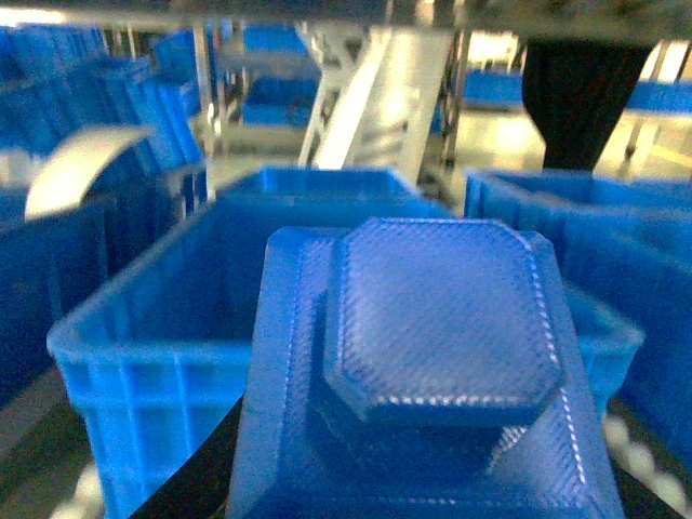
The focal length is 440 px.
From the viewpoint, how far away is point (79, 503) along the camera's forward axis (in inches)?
12.57

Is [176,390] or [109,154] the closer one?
[176,390]

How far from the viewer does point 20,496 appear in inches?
12.80

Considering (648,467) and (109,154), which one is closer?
(648,467)

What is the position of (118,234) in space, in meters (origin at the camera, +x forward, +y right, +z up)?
(0.606, -0.332, 0.050)

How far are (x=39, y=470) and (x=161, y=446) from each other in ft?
0.669

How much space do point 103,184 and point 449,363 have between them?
2.186 ft

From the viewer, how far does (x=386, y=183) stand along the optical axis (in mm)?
1013

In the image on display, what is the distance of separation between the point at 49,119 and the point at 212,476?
27.54 inches

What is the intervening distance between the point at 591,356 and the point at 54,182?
1.952 ft

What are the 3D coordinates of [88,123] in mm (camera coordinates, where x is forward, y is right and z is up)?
(608, -376, 206)

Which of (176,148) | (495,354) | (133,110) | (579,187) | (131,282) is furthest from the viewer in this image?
(579,187)

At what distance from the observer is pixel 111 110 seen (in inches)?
25.45

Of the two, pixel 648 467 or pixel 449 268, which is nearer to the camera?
pixel 449 268

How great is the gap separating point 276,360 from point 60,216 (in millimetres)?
508

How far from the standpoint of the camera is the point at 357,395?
0.061 meters

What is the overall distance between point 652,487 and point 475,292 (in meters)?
0.424

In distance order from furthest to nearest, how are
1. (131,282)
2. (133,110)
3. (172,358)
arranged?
1. (133,110)
2. (131,282)
3. (172,358)

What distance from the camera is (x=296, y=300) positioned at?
0.218ft

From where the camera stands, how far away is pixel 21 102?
0.576m

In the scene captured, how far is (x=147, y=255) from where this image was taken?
0.346m

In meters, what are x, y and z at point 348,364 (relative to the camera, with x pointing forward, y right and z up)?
(0.063, -0.001, -0.014)

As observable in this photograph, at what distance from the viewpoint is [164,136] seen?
807 millimetres
